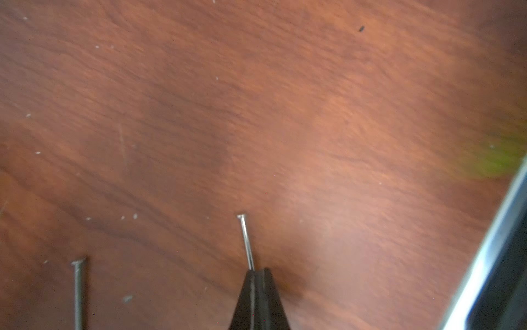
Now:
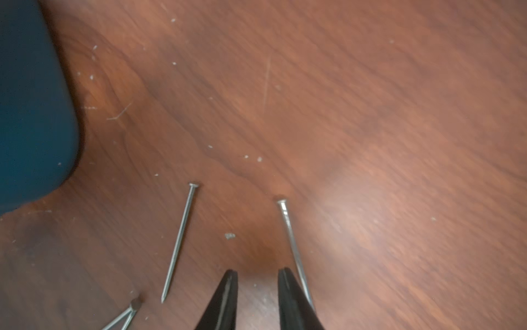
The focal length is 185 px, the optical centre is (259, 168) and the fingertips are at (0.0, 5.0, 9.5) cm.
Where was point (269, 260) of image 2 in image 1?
[169, 310]
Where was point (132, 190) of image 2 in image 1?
[26, 284]
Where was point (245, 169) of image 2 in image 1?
[125, 229]
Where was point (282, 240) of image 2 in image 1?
[177, 287]
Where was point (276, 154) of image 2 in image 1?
[148, 207]
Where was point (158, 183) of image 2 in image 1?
[49, 270]
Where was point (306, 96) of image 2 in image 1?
[159, 146]
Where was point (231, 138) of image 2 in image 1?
[105, 204]
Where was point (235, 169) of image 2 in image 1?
[116, 233]
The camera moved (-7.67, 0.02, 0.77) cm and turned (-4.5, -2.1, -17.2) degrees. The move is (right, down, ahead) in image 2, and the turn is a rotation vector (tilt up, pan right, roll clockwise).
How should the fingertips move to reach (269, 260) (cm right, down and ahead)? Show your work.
In image 1: (169, 310)
Lens distortion: small
Without the rotation = (169, 310) rotated by (4.5, 2.1, 17.2) degrees = (148, 257)
Parallax in x = 148 - 269 = -121 px
Pixels from centre = 148 - 259 = -111 px
Depth = (focal length * move right - pixels from centre * move ahead) / parallax = (185 * (-7.67) - (-111) * 0.77) / (-121) = (-1418.95 - (-85.47)) / (-121) = -1333.48 / (-121) = 11.0 cm
Right of the camera ~ 0.6 cm
Down from the camera ~ 5.1 cm
Offset = (right, down, depth) - fingertips = (0.6, 5.1, 11.0) - (0.0, 5.0, 9.5) = (0.6, 0.1, 1.5) cm
Between the fingers? maybe
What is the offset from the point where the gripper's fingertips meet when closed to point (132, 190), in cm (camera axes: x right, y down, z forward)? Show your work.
In image 1: (26, 284)
Lens distortion: small
Without the rotation = (26, 284) rotated by (4.5, 2.1, 17.2) degrees = (29, 194)
Parallax in x = 29 - 132 = -103 px
Pixels from centre = 29 - 259 = -230 px
Depth = (focal length * move right - pixels from centre * move ahead) / parallax = (185 * (-7.67) - (-230) * 0.77) / (-103) = (-1418.95 - (-177.1)) / (-103) = -1241.85 / (-103) = 12.1 cm
Right of the camera = (x - centre x) * depth / focal length = (132 - 259) * 12.1 / 185 = -8.3 cm
Down from the camera = (y - centre y) * depth / focal length = (190 - 168) * 12.1 / 185 = 1.4 cm
Offset = (right, down, depth) - fingertips = (-8.3, 1.4, 12.1) - (0.0, 5.0, 9.5) = (-8.3, -3.6, 2.6) cm
Between the fingers? no
